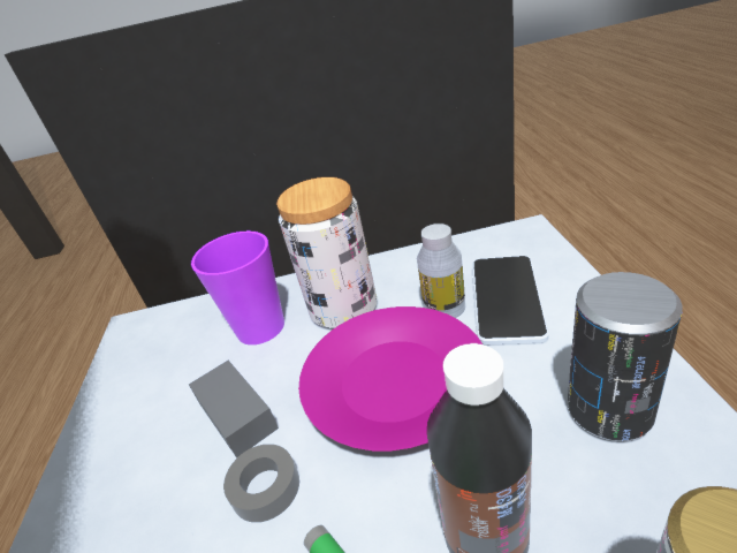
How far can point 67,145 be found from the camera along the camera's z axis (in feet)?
2.124

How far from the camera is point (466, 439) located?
257 mm

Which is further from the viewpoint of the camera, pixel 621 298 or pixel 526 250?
pixel 526 250

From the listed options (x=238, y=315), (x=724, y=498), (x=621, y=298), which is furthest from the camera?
(x=238, y=315)

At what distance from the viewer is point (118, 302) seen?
7.173 ft

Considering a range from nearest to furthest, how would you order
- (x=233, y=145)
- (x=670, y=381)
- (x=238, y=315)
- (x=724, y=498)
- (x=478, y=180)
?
(x=724, y=498), (x=670, y=381), (x=238, y=315), (x=233, y=145), (x=478, y=180)

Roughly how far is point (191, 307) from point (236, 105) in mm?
272

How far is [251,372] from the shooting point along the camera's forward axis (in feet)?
1.725

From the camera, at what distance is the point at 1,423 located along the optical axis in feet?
5.541

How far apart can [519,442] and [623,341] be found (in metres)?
0.119

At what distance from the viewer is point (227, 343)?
0.572 m

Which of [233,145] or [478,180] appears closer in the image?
[233,145]

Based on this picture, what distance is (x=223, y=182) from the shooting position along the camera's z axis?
70.8 cm

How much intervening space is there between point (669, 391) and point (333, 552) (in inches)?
11.96

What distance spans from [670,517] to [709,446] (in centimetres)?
20.3

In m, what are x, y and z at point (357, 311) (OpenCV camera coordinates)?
(-0.012, 0.039, 0.545)

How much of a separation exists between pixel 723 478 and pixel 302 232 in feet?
1.283

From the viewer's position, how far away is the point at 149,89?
2.052 feet

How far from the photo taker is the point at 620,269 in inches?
69.62

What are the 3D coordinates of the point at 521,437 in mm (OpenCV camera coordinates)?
(81, 85, 263)

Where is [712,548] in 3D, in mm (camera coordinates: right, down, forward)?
(139, 110, 200)

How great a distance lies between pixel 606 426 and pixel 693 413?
0.266 ft
